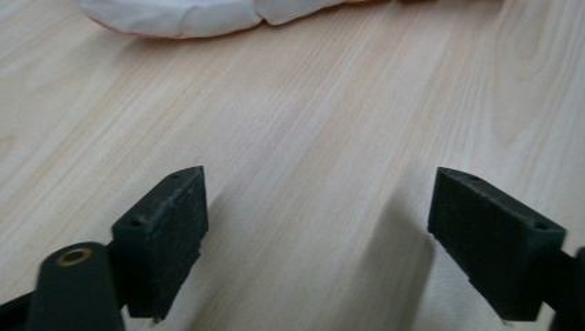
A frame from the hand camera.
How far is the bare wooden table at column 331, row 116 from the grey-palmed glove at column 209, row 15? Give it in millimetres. approximately 67 mm
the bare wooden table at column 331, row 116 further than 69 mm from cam yes
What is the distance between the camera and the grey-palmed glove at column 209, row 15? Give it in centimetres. approximately 12.6 cm
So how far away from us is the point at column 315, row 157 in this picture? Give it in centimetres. approximately 11.8 cm
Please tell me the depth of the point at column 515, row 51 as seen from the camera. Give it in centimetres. approximately 14.4 cm
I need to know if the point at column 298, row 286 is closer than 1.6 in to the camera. no
